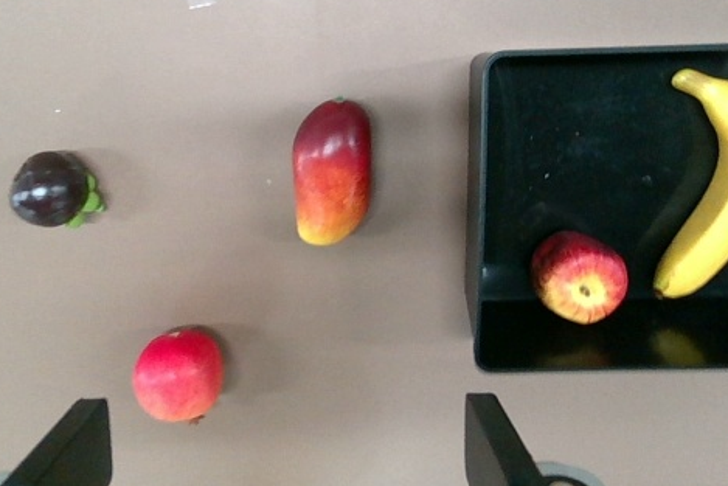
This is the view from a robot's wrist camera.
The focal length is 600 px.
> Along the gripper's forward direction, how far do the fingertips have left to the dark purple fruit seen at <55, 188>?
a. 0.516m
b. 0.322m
b
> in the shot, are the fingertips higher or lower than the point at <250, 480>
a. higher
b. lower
a
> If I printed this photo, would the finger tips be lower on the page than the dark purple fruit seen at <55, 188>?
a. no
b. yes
b
